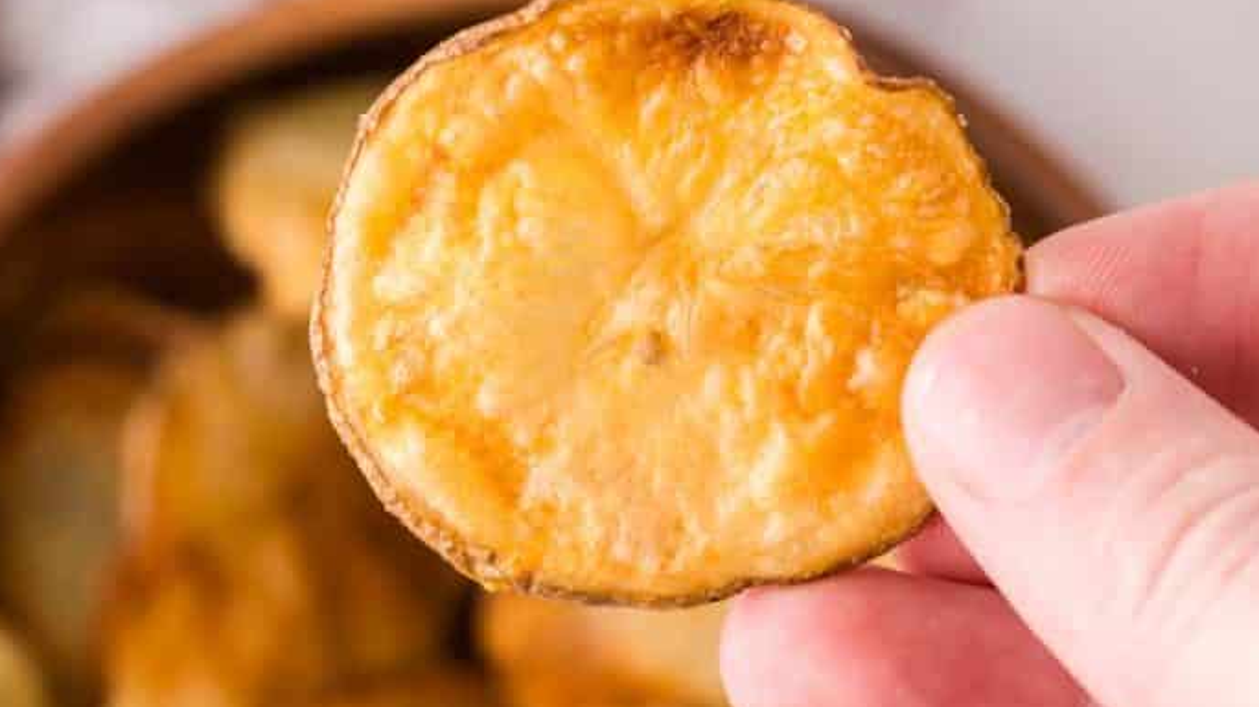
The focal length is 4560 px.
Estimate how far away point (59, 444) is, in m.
0.54
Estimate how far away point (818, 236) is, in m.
0.39
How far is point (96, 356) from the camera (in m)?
0.55
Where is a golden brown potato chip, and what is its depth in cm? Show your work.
Pixel: (648, 293)
Opposite edges: (334, 409), (983, 172)
Size in pixels = sqrt((983 - 334)^2 + (409 - 172)^2) = 691 px
True size: about 5.9 cm
Distance = focal length * true size / size in pixels = 4560 * 5.9 / 691 = 38.9 cm
